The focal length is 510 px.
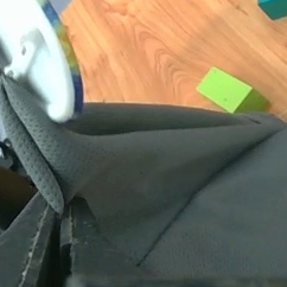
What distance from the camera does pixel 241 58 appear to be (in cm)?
44.5

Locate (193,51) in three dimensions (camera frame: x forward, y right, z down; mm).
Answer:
(488, 45, -86)

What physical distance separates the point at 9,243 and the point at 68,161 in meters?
0.03

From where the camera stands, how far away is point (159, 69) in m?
0.51

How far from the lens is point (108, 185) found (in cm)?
15.2

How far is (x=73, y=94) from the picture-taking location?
4.23 inches

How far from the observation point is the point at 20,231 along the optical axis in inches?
4.21

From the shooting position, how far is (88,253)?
0.10m

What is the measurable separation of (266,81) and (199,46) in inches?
3.58

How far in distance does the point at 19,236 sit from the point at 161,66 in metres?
0.42

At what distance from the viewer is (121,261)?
9.3cm

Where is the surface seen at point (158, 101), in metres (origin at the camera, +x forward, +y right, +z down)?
(0.492, 0.012, -0.040)

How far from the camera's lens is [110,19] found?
1.986 ft
